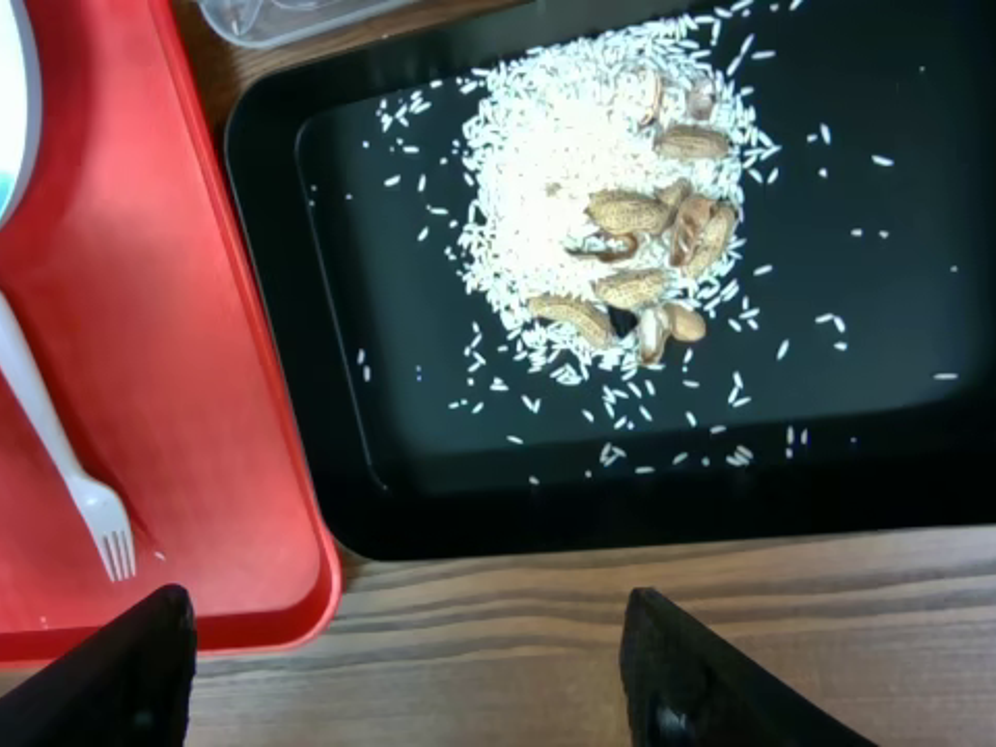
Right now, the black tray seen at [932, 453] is two hundred forty-four millimetres from the gripper tips.
